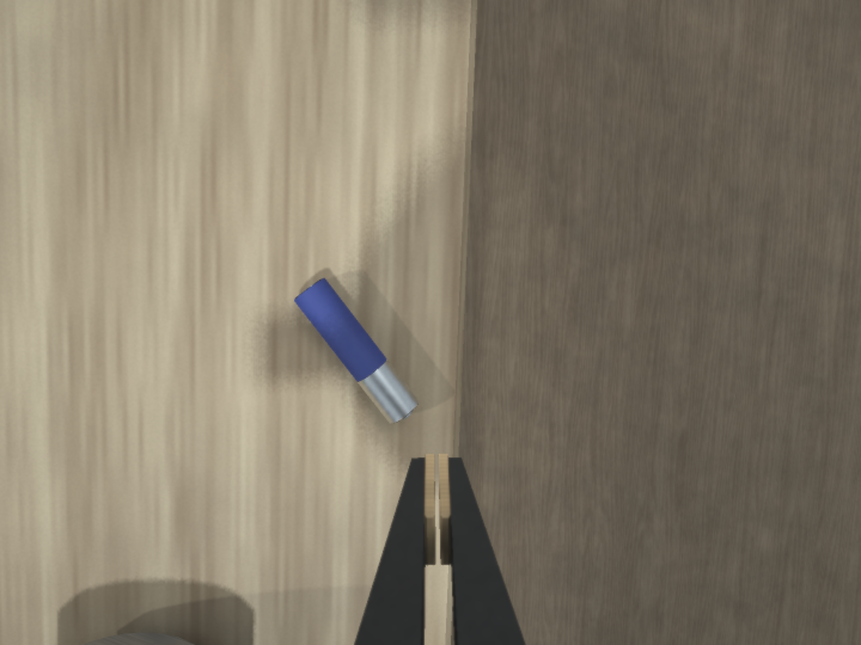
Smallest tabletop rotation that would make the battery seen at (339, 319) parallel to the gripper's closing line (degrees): 54
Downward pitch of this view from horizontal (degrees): 83
